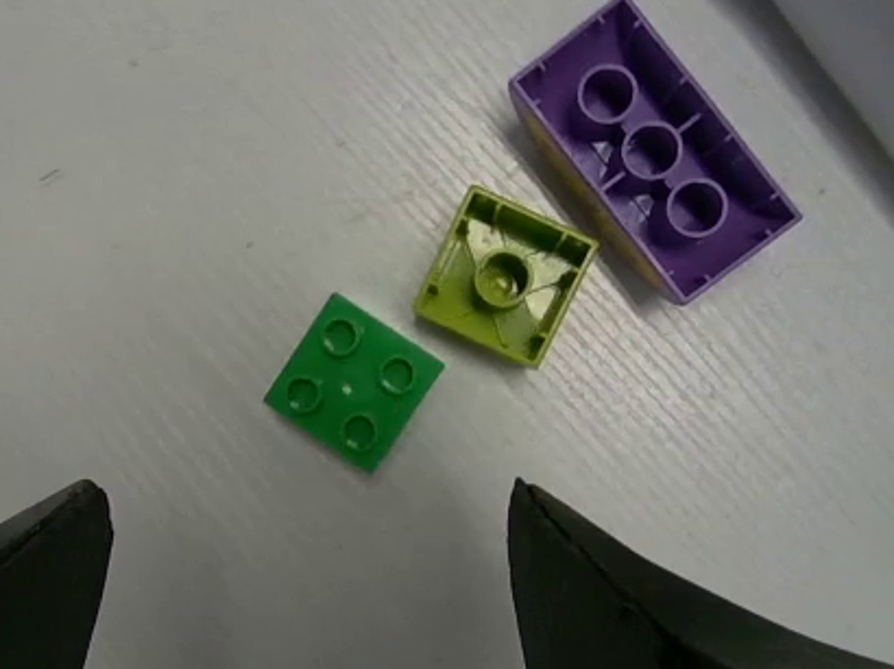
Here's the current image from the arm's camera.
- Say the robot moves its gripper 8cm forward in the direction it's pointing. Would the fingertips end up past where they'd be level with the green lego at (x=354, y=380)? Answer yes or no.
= Yes.
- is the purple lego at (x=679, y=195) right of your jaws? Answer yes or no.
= Yes.
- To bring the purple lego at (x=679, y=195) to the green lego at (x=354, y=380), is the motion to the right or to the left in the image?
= left
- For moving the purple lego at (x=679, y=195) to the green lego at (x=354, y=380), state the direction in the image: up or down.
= down
